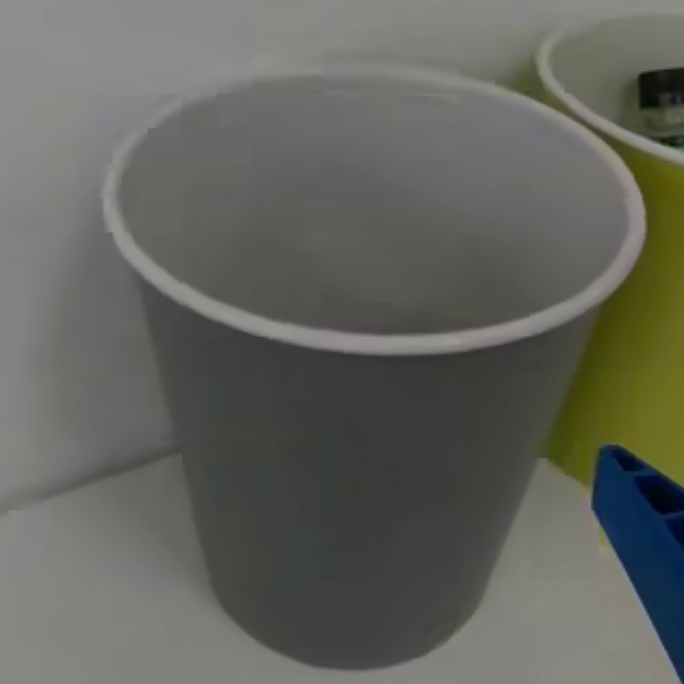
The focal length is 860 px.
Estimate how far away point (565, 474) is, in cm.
50.5
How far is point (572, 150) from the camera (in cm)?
36.1
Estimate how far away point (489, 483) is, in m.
0.326
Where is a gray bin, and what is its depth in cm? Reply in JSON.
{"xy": [361, 342], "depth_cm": 26.1}
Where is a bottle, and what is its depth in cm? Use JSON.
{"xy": [667, 105], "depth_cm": 50.5}
